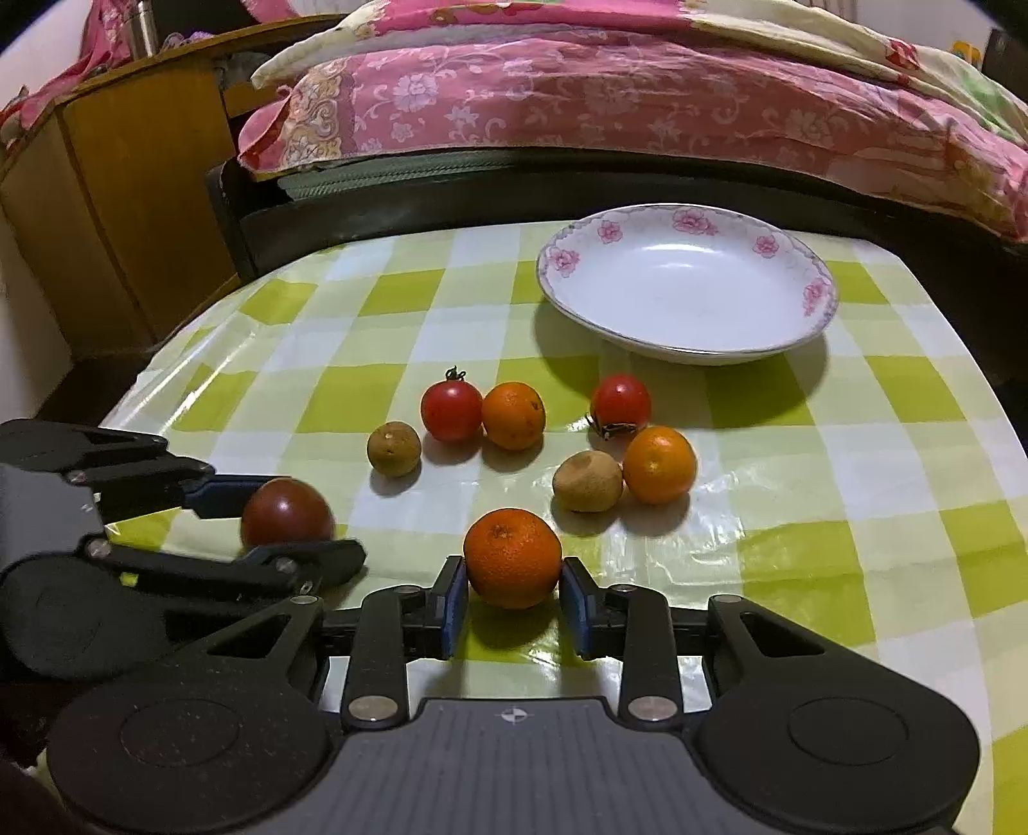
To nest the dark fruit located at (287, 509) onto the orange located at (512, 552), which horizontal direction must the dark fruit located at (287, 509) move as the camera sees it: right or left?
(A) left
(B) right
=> B
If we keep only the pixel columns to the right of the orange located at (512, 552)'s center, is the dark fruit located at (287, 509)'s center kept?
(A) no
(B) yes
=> A
